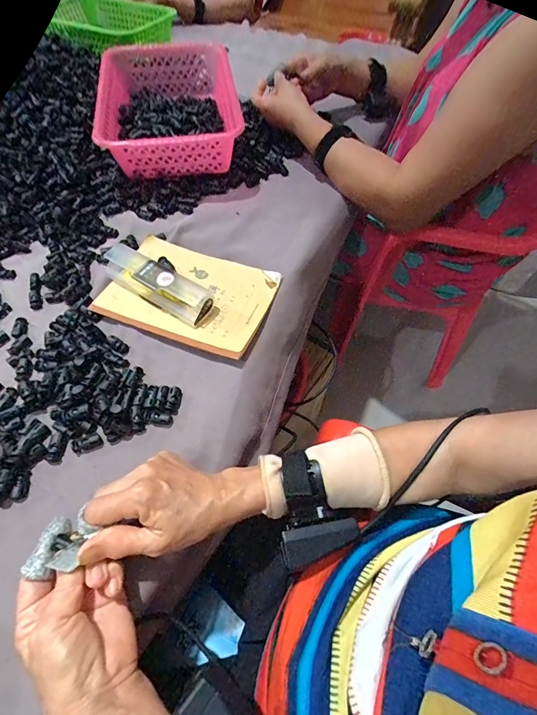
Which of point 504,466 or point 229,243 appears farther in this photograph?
point 229,243

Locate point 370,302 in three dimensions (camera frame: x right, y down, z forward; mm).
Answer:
(230, -123, 799)

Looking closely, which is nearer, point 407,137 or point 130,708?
point 130,708

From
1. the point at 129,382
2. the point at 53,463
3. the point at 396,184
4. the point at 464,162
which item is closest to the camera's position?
the point at 53,463

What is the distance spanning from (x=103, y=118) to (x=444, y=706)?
2.371ft

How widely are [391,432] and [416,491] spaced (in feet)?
0.183

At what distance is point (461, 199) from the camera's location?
1.832 feet

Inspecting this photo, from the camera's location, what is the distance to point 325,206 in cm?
56.3

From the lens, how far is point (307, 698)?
23.6cm

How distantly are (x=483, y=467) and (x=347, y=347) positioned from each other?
0.654 m

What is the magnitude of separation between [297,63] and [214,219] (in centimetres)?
36.8

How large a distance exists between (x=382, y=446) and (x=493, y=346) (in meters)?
1.153

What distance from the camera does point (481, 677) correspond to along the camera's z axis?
0.167 meters

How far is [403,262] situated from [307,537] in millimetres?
537

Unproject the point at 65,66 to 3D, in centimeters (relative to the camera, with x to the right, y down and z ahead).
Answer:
(-34.8, -50.0, 61.0)

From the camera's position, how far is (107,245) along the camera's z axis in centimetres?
52.2

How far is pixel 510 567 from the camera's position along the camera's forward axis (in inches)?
7.41

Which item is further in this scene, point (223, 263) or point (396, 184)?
point (396, 184)

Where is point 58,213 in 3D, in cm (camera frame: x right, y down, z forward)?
(-31.2, -21.5, 52.9)

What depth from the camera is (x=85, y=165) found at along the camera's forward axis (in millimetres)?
548

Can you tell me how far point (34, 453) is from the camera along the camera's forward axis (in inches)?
13.78

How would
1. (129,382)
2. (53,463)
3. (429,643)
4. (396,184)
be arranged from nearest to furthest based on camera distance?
(429,643) < (53,463) < (129,382) < (396,184)

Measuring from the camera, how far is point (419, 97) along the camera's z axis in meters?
0.559
